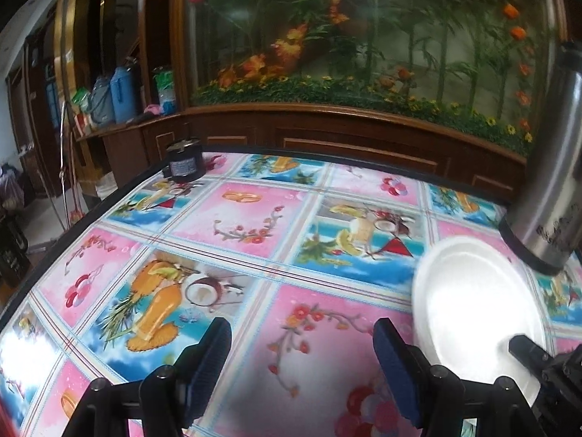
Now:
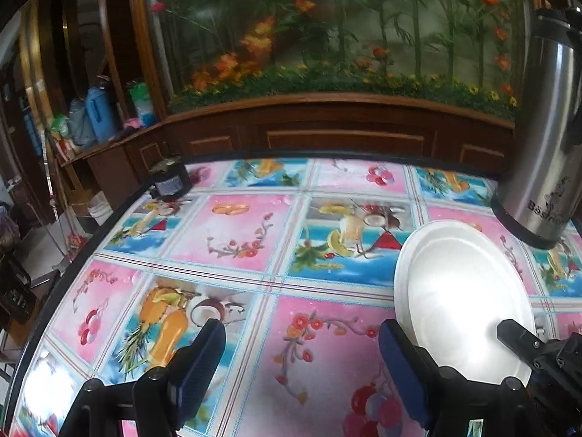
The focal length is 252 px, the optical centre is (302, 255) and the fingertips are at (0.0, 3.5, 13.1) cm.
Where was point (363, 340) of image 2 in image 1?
[364, 337]
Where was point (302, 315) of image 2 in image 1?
[303, 306]
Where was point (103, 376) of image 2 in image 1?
[83, 342]
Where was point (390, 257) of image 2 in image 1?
[397, 261]
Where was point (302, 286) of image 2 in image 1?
[306, 277]
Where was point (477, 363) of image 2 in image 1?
[487, 375]
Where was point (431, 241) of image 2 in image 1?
[449, 254]
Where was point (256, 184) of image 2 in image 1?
[270, 178]
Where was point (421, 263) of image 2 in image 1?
[439, 273]
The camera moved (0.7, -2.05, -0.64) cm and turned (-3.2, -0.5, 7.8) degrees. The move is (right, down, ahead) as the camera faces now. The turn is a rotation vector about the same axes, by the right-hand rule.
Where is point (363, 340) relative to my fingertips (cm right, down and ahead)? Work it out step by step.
Match in image 1: (364, 337)
Lens distortion: small
Without the rotation = (364, 337) rotated by (3.2, 0.5, -7.8) degrees = (375, 313)
Disparity in y = 313 - 340 = -27 px
Pixels from centre = 313 - 255 = 58 px
Depth = (focal length × move down - pixels from centre × move ahead) / disparity = (252 × (-2.05) - 58 × (-0.64)) / (-27) = (-516.6 - (-37.12)) / (-27) = -479.48 / (-27) = 17.8 cm
Right of the camera ≈ 4.6 cm
Down from the camera ≈ 6.3 cm
From the fingertips = (right, down, depth) - fingertips = (4.6, 6.3, 17.8) - (0.0, 3.5, 13.1) = (4.6, 2.8, 4.7) cm
Would closing now pinch that exact spot? no
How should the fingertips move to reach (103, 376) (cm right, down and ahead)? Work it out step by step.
Match in image 1: (83, 342)
Lens distortion: too large to triangulate
Depth by eye ≈ 15.6 cm
Right of the camera ≈ -18.2 cm
Down from the camera ≈ 11.1 cm
From the fingertips = (right, down, depth) - fingertips = (-18.2, 11.1, 15.6) - (0.0, 3.5, 13.1) = (-18.2, 7.6, 2.5) cm
Would closing now pinch that exact spot? no
